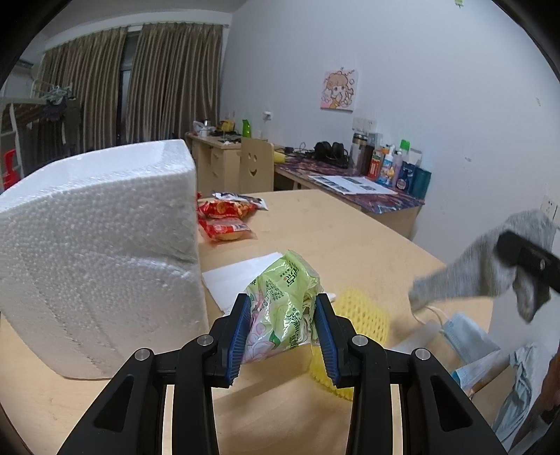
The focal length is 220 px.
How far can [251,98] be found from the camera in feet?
6.692

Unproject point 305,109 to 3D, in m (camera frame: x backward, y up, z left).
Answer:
(-1.413, 1.025, -0.187)

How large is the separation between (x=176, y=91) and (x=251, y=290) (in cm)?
363.8

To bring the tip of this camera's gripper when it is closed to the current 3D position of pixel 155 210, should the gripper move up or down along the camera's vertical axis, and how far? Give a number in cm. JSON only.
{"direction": "up", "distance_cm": 4.8}

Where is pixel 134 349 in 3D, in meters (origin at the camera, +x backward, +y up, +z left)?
(-0.109, -0.072, 0.100)

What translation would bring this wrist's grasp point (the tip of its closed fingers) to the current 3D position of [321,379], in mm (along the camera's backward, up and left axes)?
(-27, -83, -35)

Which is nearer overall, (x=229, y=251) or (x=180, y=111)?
(x=229, y=251)

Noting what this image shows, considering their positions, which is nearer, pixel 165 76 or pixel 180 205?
pixel 180 205

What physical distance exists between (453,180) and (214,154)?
1.698 m

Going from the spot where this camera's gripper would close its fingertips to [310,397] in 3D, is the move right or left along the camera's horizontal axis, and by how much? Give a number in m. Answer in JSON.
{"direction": "right", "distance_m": 0.025}

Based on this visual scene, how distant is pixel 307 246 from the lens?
1.151 ft

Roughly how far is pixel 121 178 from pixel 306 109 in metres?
1.697

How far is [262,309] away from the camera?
101mm

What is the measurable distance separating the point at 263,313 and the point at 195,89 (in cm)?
370.7

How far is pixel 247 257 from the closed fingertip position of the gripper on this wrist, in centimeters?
17.9

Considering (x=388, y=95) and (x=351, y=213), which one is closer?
(x=351, y=213)

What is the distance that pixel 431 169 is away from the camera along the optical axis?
813 mm

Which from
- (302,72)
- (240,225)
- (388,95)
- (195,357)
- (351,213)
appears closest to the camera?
(195,357)

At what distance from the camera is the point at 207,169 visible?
2.100 m

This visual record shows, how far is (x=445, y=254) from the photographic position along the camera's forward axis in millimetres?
835

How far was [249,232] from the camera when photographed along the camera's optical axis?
0.364 meters

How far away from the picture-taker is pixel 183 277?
0.102 m

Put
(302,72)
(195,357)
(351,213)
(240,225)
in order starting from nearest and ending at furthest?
1. (195,357)
2. (240,225)
3. (351,213)
4. (302,72)

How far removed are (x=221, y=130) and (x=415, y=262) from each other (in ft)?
8.977

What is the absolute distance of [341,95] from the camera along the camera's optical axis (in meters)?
1.118

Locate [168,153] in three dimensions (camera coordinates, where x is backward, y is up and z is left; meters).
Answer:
(-0.117, 0.058, 0.073)

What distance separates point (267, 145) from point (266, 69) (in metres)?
1.627
